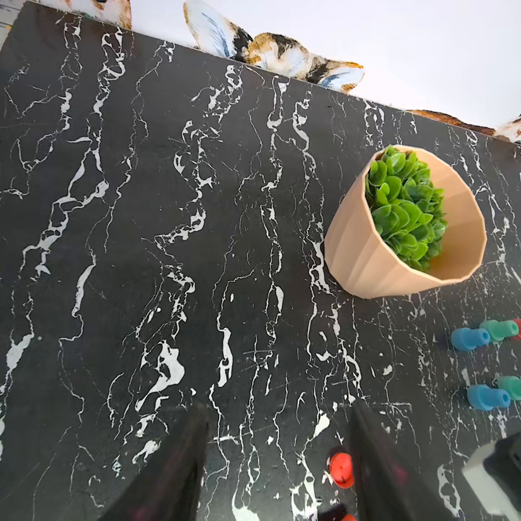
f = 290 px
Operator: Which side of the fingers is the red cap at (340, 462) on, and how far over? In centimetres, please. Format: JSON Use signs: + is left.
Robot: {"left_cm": -5.8}
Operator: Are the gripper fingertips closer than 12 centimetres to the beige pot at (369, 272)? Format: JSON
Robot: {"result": false}
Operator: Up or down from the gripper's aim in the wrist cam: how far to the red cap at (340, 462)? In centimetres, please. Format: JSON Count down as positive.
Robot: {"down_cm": 20.8}
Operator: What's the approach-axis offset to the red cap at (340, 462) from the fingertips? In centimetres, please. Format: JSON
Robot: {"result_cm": 10.4}
